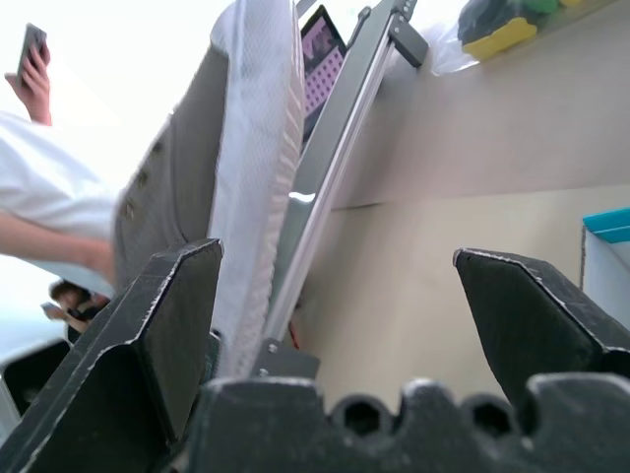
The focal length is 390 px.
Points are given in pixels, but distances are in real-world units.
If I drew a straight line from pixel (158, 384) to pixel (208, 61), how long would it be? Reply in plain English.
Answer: The real-world distance between pixel (158, 384) and pixel (208, 61) is approximately 28.4 cm.
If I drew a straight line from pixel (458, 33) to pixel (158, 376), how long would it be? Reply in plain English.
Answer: The real-world distance between pixel (458, 33) and pixel (158, 376) is approximately 45.9 cm.
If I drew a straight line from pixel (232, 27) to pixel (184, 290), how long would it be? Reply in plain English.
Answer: The real-world distance between pixel (232, 27) and pixel (184, 290) is approximately 25.6 cm.
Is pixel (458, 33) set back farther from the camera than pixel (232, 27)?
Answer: yep
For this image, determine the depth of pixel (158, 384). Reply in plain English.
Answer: Pixel (158, 384) appears at a camera distance of 6.2 cm.
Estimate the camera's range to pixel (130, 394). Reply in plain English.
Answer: From the lens, pixel (130, 394) is about 6.1 cm away.
